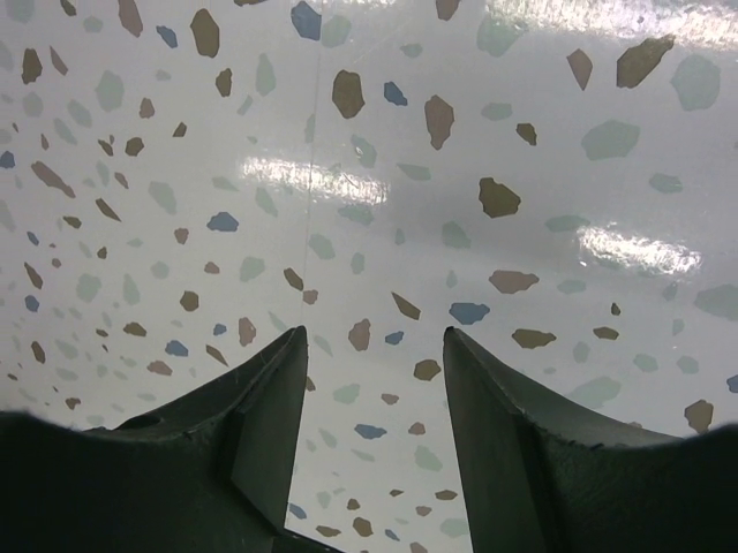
Pixel column 285, row 189 has a depth from the camera of 8.7 inches.
Between pixel column 616, row 298 and pixel column 221, row 216, the one lying at greater depth is pixel column 221, row 216.
From pixel column 285, row 189 to pixel column 221, row 216 it is 1.7 inches.
Comparing pixel column 12, row 153 with pixel column 439, row 22, the object at greater depth is pixel column 12, row 153.
